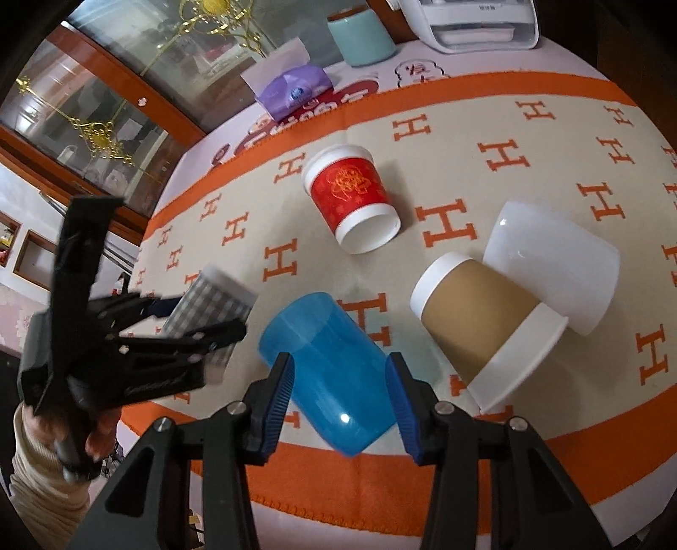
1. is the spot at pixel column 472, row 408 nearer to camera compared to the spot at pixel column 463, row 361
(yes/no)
no
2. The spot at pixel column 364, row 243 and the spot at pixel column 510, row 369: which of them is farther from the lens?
the spot at pixel column 364, row 243
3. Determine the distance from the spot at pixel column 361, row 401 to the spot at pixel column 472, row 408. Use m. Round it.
about 0.08 m
